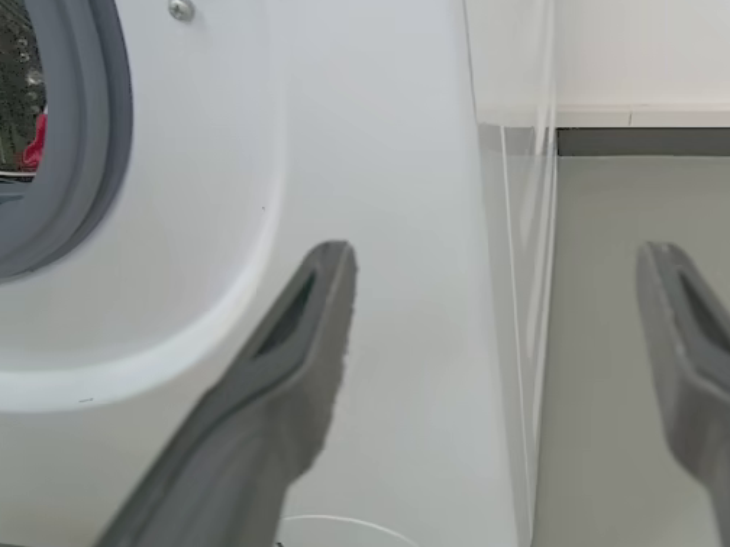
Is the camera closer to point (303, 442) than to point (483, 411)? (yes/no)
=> Yes.
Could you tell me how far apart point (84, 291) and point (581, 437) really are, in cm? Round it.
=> About 42 centimeters.
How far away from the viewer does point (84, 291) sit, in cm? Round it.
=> About 39 centimeters.
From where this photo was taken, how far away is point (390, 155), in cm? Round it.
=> About 26 centimeters.
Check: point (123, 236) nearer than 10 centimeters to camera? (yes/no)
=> No.
